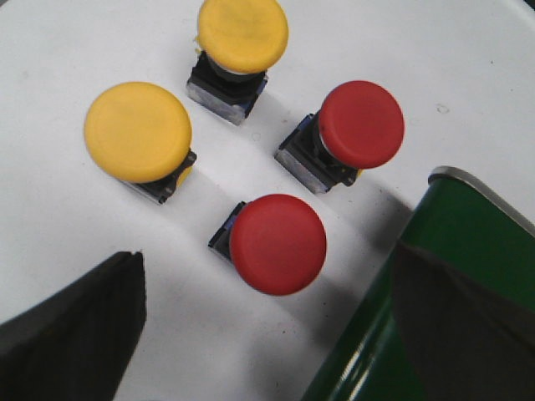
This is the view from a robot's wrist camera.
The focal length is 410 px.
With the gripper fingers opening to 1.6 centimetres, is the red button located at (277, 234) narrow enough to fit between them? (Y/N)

N

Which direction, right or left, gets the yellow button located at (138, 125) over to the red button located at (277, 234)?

right

